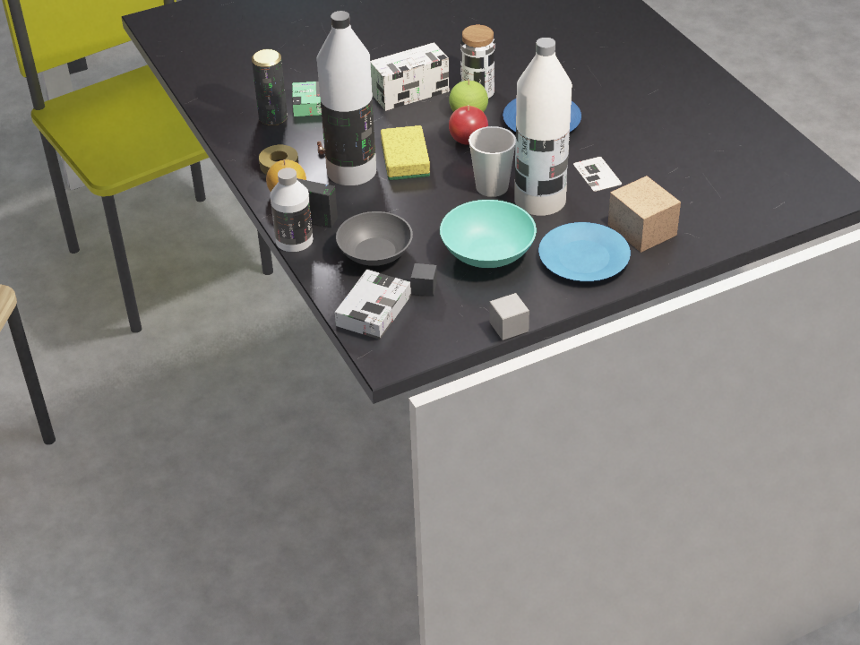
Planning a pinch grasp: is the bottle at (347,105) narrower than the 0.2 m finger gap? Yes.
If I drew a straight line from the jar at (478,56) to the bottle at (347,105), how long would it be? Use metres. Round it. Leave out the unit. 0.3
